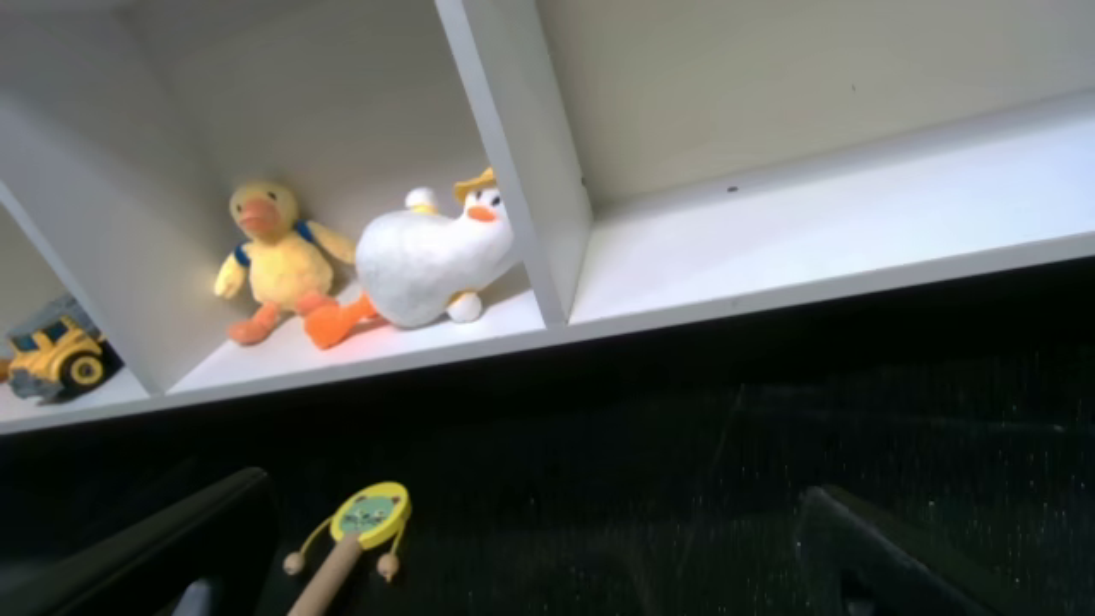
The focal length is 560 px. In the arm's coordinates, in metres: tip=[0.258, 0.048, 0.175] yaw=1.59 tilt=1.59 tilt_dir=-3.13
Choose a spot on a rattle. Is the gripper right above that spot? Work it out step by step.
Rattle: pixel (370, 519)
Spot straight below the gripper: below the picture
Error right in the picture ≈ -0.165 m
Error up in the picture ≈ 0.168 m
Picture right, in the arm's axes = (cos(yaw), sin(yaw)) = (cos(1.59), sin(1.59)) = (-0.019, 1.000)
Picture up, in the arm's axes = (-sin(yaw), cos(yaw)) = (-1.000, -0.019)
Move = error right × picture right + error up × picture up = -0.165 × (-0.019, 1.000) + 0.168 × (-1.000, -0.019) = (-0.165, -0.168) m
Target = tip + move = (0.258, 0.048) + (-0.165, -0.168) = (0.093, -0.120) m
Length of the move = √((-0.165)² + (-0.168)²) = 0.235 m
Lined up (within 0.02 m)? 0.235 ≥ 0.02, so no
